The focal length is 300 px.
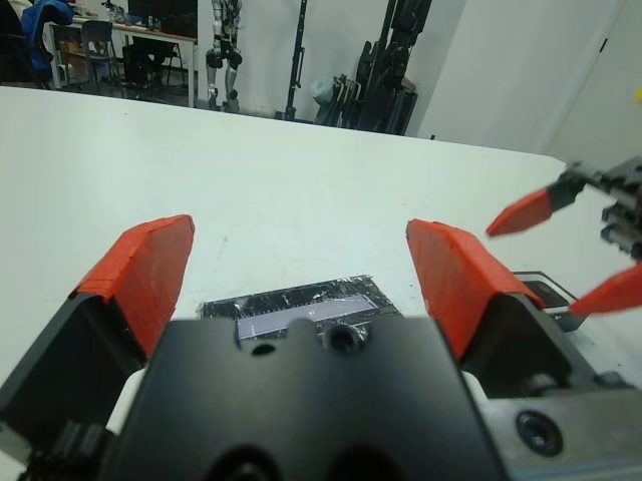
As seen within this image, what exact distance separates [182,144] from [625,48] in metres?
3.425

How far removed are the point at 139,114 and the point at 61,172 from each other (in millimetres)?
229

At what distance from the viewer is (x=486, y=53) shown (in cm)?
225.4

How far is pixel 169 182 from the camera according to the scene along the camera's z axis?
308mm

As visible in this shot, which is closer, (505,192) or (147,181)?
(147,181)

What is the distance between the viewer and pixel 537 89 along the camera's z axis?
7.968ft

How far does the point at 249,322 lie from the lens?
0.167 metres

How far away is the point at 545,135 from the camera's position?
8.715 ft

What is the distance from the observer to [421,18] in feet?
5.982

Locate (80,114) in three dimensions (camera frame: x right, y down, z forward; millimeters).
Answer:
(-305, -190, 412)

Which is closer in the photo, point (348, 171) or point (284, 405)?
point (284, 405)

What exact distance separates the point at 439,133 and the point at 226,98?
180.5 centimetres

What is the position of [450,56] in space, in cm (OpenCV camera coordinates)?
(111.6, -146.7, 224.8)

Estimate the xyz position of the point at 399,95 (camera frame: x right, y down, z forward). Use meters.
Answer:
(0.739, -1.184, 2.280)

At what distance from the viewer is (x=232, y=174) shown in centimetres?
35.5

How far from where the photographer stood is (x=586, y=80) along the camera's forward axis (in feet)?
7.904

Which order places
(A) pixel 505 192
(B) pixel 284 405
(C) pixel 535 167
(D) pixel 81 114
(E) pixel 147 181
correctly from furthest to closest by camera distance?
(C) pixel 535 167
(A) pixel 505 192
(D) pixel 81 114
(E) pixel 147 181
(B) pixel 284 405

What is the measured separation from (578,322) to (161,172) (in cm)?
40.0

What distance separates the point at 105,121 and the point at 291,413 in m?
0.495

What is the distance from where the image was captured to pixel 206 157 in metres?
0.379

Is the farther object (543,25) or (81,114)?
(543,25)

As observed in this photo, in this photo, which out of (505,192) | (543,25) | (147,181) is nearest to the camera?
(147,181)

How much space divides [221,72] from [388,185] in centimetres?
252.2
